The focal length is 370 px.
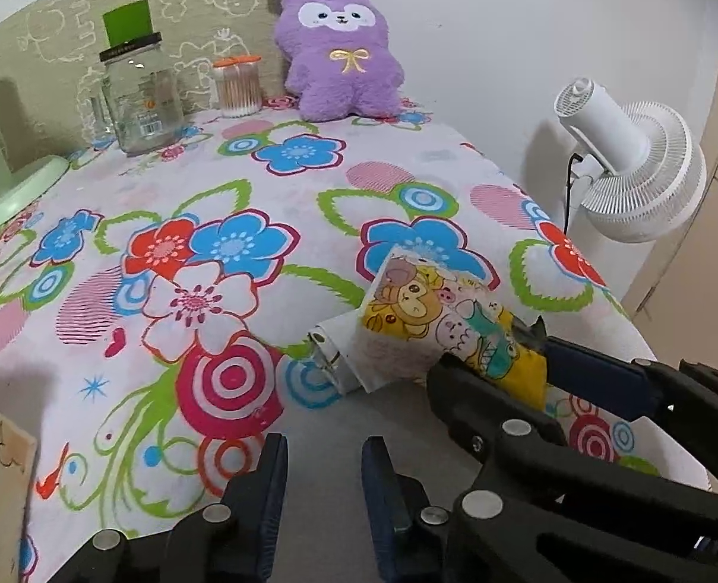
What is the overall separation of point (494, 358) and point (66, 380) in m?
0.20

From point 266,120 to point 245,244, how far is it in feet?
0.83

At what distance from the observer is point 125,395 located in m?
0.14

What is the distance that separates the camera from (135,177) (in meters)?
0.30

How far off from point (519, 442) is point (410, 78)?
0.58 m

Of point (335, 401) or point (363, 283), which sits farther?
point (363, 283)

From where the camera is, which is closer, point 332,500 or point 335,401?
point 332,500

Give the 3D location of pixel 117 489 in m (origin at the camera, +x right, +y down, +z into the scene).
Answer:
(-0.097, 0.077, 0.107)

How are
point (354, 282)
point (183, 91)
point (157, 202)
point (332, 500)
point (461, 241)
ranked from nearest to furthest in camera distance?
1. point (332, 500)
2. point (354, 282)
3. point (461, 241)
4. point (157, 202)
5. point (183, 91)

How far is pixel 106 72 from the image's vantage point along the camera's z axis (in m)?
0.28

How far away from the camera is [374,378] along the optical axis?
0.13m

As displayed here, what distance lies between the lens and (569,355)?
122 millimetres

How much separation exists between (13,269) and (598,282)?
46.3 centimetres

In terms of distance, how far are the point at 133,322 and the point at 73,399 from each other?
5.4 centimetres

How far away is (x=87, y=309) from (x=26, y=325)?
0.06 meters

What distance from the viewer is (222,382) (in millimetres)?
147

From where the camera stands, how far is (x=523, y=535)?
4.2 centimetres

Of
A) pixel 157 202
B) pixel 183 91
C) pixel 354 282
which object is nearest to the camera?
pixel 354 282

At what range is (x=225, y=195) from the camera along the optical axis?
0.26m

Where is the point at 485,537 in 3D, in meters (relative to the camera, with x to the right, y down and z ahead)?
(0.020, 0.035, 0.043)

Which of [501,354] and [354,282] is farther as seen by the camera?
[354,282]

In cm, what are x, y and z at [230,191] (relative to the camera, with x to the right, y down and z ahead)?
(-9.8, -8.1, 26.6)

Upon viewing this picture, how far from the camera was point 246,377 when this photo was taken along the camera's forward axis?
150 millimetres
